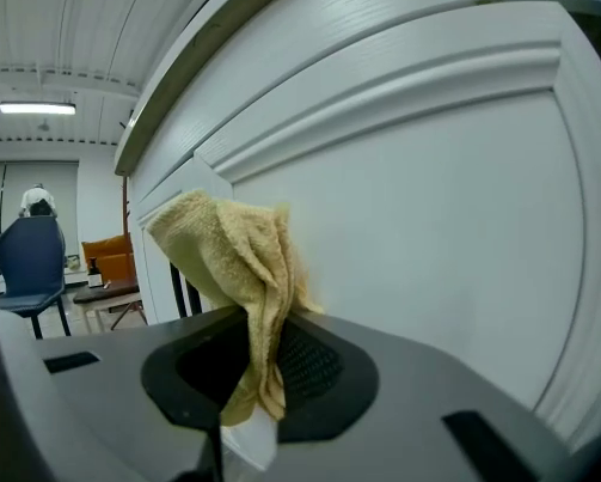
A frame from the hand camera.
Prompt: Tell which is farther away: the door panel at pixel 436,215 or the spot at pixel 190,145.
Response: The spot at pixel 190,145.

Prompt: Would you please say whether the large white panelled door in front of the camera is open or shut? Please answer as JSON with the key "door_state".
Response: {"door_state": "shut"}

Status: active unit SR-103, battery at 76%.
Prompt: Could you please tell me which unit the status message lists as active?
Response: Unit SR-103

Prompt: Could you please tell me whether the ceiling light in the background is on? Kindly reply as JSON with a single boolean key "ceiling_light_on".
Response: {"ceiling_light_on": true}

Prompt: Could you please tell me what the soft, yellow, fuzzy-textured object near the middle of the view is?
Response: It is a yellow cloth, like a small towel.

